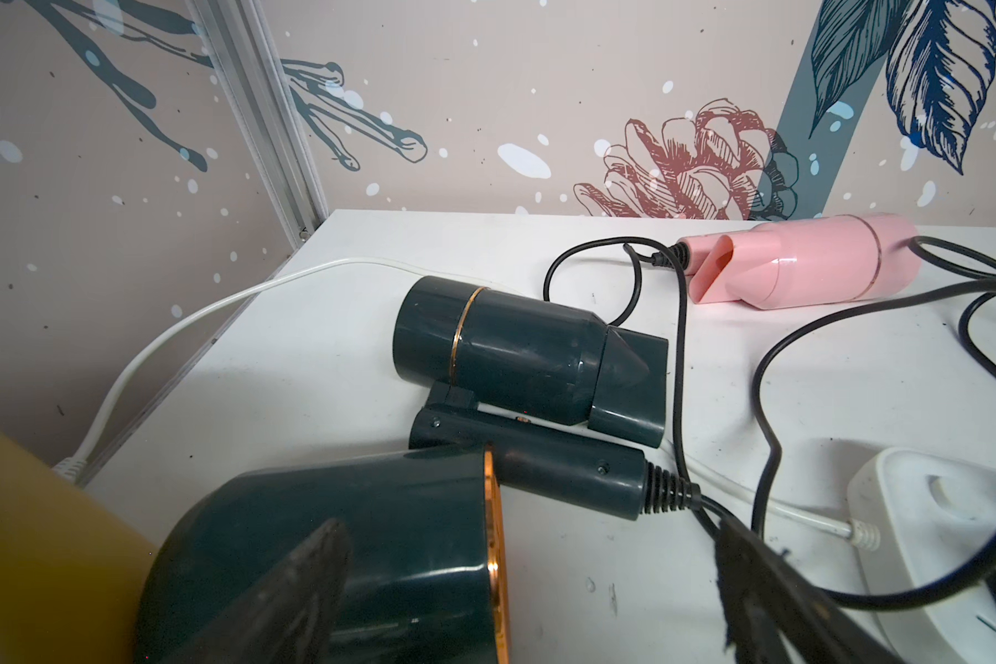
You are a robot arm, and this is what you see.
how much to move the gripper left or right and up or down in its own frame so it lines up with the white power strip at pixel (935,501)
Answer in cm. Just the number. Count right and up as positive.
[+18.5, -5.6]
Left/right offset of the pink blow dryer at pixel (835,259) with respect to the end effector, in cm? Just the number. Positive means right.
+22.8
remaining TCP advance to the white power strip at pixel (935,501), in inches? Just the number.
2.2
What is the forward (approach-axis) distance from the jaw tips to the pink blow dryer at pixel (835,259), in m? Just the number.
0.204
